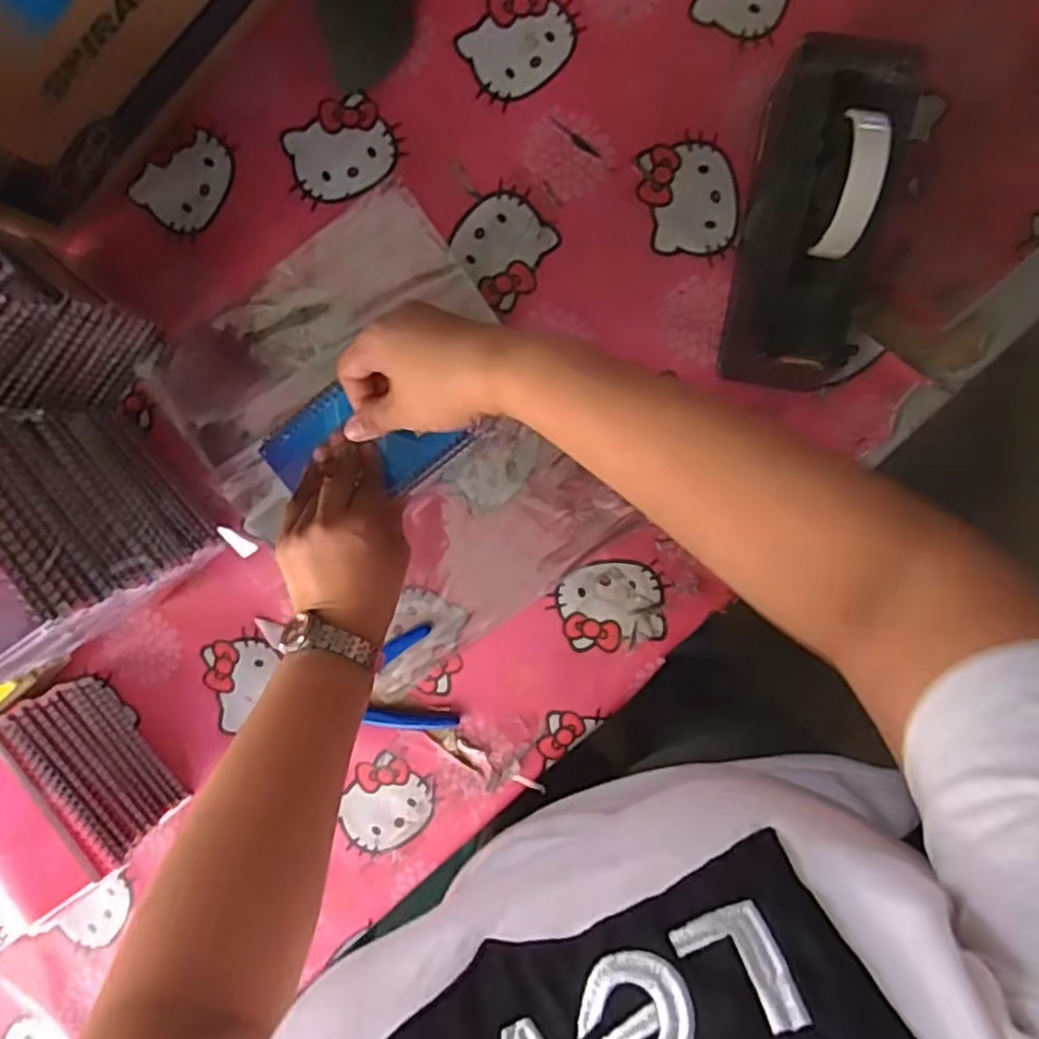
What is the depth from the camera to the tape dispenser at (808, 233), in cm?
47.3
